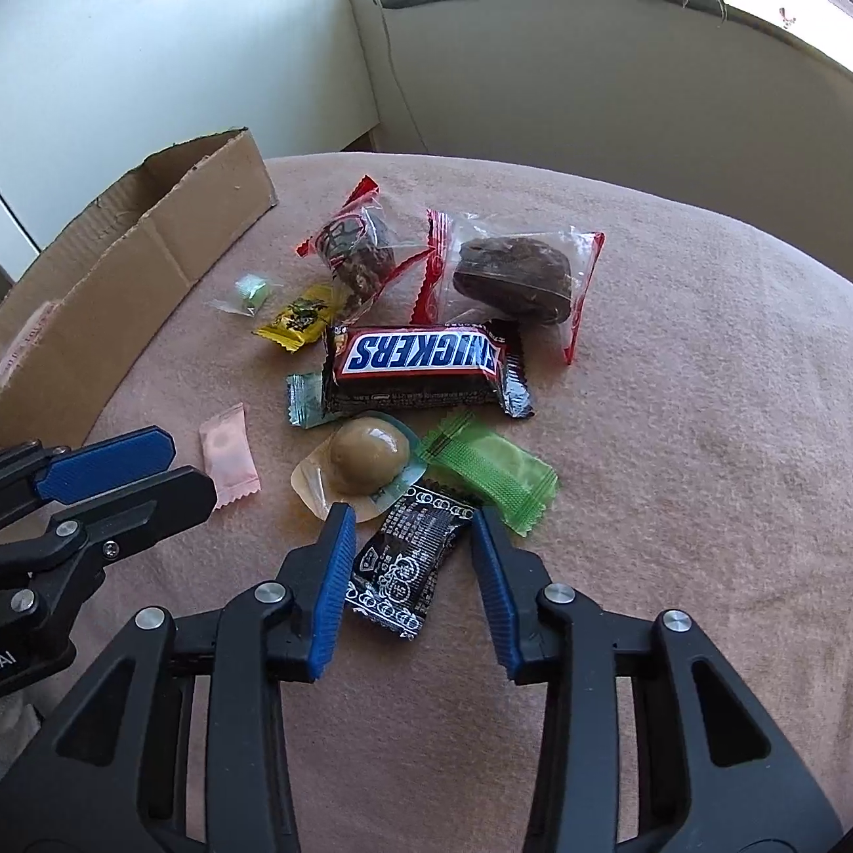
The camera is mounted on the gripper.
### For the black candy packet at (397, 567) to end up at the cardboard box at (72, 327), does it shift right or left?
Left.

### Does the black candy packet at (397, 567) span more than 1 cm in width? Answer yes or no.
Yes.

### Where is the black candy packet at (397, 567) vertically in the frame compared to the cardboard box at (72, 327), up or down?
Down.

